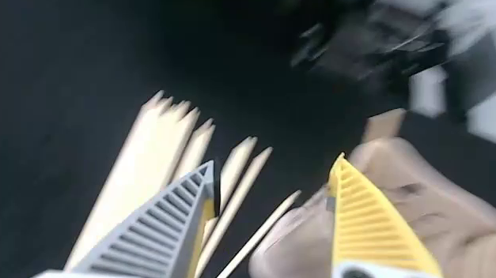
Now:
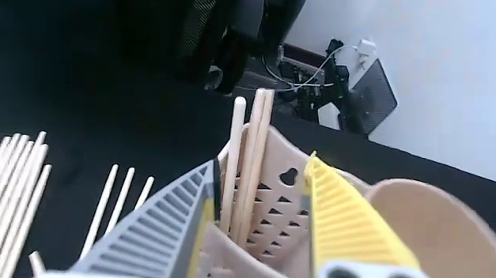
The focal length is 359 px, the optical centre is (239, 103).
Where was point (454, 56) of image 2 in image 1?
out of view
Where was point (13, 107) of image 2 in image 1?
[160, 52]
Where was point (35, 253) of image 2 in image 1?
hidden
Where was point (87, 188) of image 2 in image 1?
[218, 137]
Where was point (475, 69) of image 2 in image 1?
out of view
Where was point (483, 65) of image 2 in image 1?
out of view
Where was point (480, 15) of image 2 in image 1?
out of view
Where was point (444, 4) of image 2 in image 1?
out of view
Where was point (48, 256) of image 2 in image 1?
hidden
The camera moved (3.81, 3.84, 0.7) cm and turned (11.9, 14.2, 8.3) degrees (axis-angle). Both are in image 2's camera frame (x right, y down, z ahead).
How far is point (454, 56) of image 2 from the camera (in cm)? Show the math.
Match in image 1: out of view, so can't triangulate
Depth ~ 96.0 cm
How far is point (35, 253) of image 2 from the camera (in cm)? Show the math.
Match in image 1: hidden, so can't triangulate
Depth ~ 27.1 cm
